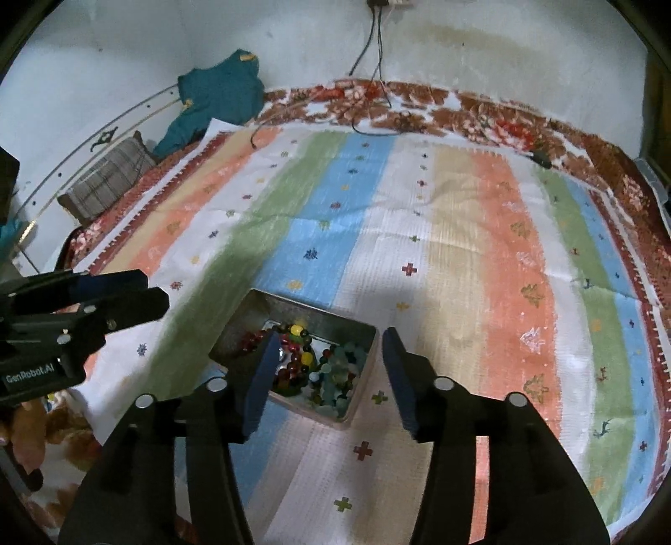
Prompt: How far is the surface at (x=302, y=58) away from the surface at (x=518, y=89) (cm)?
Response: 84.6

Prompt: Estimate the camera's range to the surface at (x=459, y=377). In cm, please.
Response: 23.9

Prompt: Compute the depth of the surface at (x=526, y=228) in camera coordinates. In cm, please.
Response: 36.3

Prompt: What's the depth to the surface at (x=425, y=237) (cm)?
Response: 36.4

